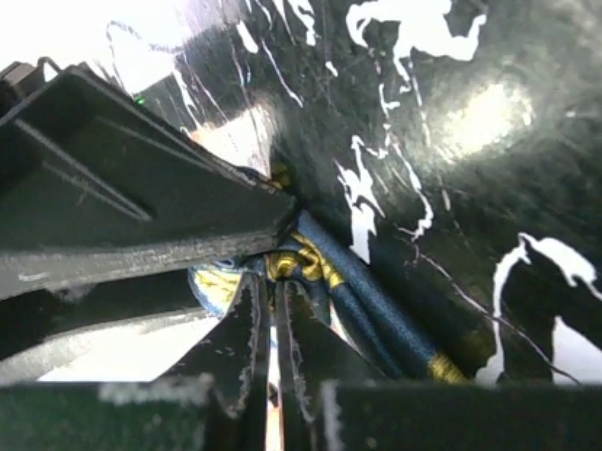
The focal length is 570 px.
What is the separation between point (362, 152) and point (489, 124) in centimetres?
3.3

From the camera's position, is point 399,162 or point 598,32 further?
point 399,162

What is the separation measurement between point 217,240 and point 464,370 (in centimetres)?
6.4

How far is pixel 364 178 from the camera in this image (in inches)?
3.78

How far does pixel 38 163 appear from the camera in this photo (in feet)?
0.510

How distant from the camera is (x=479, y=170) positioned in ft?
0.213

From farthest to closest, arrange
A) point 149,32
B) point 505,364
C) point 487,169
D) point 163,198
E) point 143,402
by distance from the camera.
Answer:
point 149,32 → point 163,198 → point 505,364 → point 487,169 → point 143,402

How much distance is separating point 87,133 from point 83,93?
12mm

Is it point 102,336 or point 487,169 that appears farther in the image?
point 102,336

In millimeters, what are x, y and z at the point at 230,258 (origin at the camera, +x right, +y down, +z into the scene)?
(-18, 8, 148)

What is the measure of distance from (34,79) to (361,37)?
0.426 ft

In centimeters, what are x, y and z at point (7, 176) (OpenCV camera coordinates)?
(-7.9, -1.3, 15.0)

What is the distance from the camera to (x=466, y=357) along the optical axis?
0.103m

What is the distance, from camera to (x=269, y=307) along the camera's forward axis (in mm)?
132

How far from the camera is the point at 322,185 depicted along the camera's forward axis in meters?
0.119

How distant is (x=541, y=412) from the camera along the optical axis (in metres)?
0.034

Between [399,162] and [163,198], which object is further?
[163,198]

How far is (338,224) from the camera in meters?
0.126

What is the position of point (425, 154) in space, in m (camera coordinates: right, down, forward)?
(0.016, -0.009, 0.073)

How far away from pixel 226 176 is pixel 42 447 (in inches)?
4.76

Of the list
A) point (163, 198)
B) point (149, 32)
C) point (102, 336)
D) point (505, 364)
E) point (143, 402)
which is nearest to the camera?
point (143, 402)

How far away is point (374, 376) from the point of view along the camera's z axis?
0.266ft

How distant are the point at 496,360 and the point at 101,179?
0.106 m
